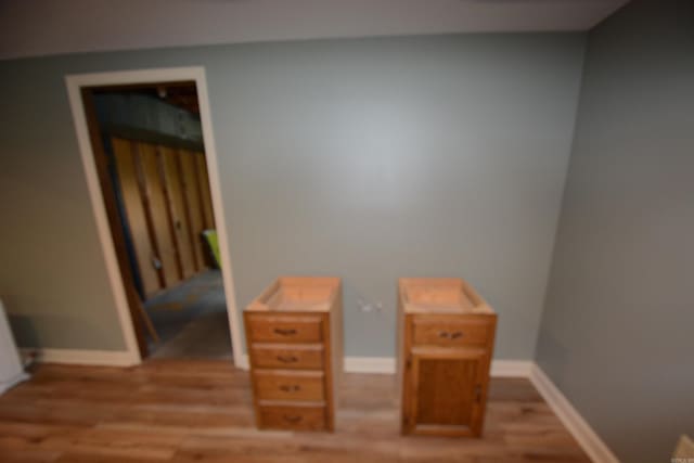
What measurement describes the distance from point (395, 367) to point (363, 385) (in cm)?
28

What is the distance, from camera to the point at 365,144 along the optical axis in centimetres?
162

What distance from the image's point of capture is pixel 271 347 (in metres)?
1.39

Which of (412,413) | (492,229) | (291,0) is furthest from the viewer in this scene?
(492,229)

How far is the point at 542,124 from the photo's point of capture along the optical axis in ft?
4.97

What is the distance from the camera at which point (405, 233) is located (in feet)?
5.65

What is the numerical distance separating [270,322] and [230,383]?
0.99 meters

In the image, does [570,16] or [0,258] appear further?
[0,258]

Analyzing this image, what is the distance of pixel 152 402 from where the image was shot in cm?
172

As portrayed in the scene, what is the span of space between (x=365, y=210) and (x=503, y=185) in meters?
0.94

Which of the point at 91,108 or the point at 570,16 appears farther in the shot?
the point at 91,108

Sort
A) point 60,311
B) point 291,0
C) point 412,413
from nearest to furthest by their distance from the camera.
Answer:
point 291,0 < point 412,413 < point 60,311

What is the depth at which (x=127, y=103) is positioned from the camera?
9.36 ft

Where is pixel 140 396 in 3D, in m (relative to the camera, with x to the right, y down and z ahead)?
(-1.55, 1.23, 1.77)

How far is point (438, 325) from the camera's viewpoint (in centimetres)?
132

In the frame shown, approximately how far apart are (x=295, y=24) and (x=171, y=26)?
0.72m

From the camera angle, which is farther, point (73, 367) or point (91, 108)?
point (73, 367)

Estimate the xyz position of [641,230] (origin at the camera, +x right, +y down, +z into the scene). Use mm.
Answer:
(1378, -5, 1107)

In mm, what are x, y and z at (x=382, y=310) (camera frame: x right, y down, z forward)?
(276, 619, 1850)

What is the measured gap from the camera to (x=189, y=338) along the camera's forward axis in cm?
244

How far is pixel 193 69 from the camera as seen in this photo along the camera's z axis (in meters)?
1.58

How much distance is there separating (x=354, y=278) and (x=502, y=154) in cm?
133

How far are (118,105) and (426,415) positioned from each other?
4269 millimetres
